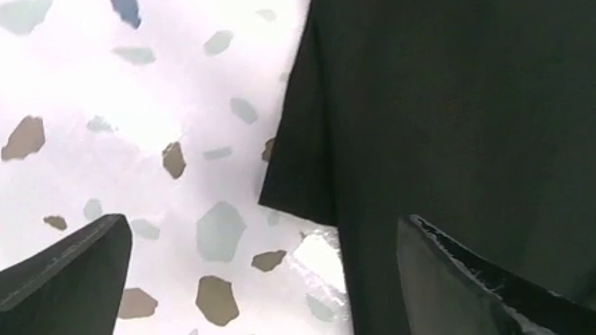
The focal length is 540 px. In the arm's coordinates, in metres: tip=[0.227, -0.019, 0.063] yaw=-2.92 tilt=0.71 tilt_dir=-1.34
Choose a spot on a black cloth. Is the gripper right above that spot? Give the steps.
Black cloth: pixel (508, 74)
Going straight down, the gripper lands at: (267, 187)
Offset right in the picture ≈ 0.089 m
Offset up in the picture ≈ 0.043 m
Picture right, in the arm's axes = (cos(yaw), sin(yaw)) = (cos(-2.92), sin(-2.92)) = (-0.976, -0.220)
Picture up, in the arm's axes = (-sin(yaw), cos(yaw)) = (0.220, -0.976)
Move = offset right × picture right + offset up × picture up = 0.089 × (-0.976, -0.220) + 0.043 × (0.220, -0.976) = (-0.077, -0.062) m
Target = tip + move = (0.227, -0.019) + (-0.077, -0.062) = (0.150, -0.081) m
Length of the move = √((-0.077)² + (-0.062)²) = 0.099 m
Lined up (within 0.02 m)? 0.099 ≥ 0.02, so no
